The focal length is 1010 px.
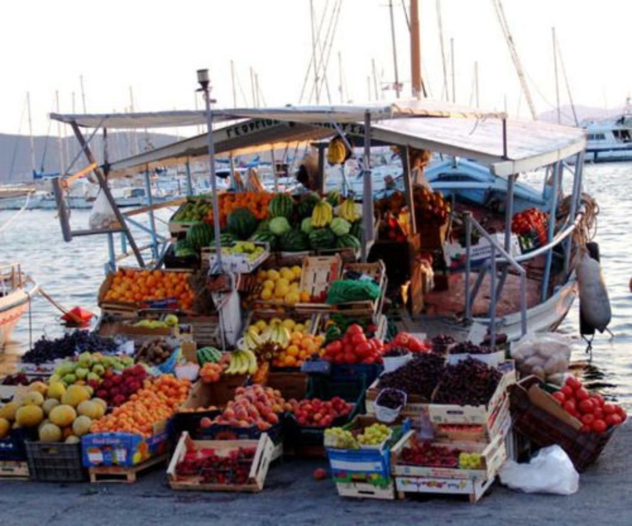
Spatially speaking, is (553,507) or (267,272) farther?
(267,272)

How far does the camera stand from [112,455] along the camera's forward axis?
8258 millimetres

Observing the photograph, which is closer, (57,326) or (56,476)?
(56,476)

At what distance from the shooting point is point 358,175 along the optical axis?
3212 cm

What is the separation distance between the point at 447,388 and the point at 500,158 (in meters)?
3.84

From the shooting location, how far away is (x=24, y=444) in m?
8.51

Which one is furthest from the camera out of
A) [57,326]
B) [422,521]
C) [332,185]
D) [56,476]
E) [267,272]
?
[332,185]

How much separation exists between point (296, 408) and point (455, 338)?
12.5 feet

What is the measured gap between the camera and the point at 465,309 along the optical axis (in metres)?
12.7

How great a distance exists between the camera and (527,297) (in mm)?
15070

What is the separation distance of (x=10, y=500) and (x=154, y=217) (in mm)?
9166

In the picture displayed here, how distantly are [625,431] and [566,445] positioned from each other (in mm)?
1389

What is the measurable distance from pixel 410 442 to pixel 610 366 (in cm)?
918

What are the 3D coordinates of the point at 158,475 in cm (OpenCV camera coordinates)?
(-133, 179, 850)

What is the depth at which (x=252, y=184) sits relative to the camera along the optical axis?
16.6m

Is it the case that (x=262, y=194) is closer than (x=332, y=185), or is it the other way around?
(x=262, y=194)

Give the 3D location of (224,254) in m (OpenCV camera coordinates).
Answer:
(-1.06, -0.10, 11.69)

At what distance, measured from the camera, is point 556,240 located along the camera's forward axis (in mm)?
13477

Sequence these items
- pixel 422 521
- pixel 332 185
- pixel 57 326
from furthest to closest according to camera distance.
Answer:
1. pixel 332 185
2. pixel 57 326
3. pixel 422 521

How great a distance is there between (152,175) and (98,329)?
55.0 m

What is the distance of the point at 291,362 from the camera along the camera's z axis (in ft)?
32.4

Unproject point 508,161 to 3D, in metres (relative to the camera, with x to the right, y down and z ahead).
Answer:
(2.09, -1.10, 10.92)

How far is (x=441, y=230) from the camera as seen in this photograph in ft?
48.7
